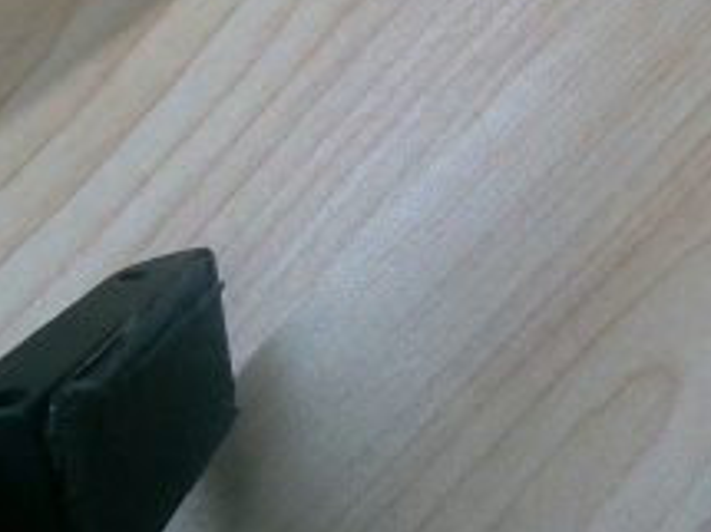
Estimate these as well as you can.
Please identify which of the spot at pixel (167, 454) and the spot at pixel (385, 348) is nearest the camera. Tell me briefly.
The spot at pixel (167, 454).

Please identify which of the spot at pixel (656, 351) and the spot at pixel (329, 147) is nearest the camera. Tell me briefly.
The spot at pixel (656, 351).

Tell me the distance between the spot at pixel (329, 147) and the spot at pixel (656, 351). [centimetres] Tell me briefly.
Close to 6.0 centimeters.

Compute the norm of the vector from the spot at pixel (183, 80) to the spot at pixel (167, 454). [centimetres] Tell me briefly.
About 7.3 centimeters, straight-line.

camera to the spot at pixel (243, 242) distance pls
[centimetres] Tell me briefly.
Maybe 11.4 centimeters.

If I'm looking through this camera, how far away is the spot at pixel (183, 80)? [centimetres] Answer in a sentence.
I'd estimate 13.0 centimeters.

Estimate the distance from the camera to the spot at pixel (193, 120). [centimetres] Tell me briefly.
Approximately 12.6 centimeters.

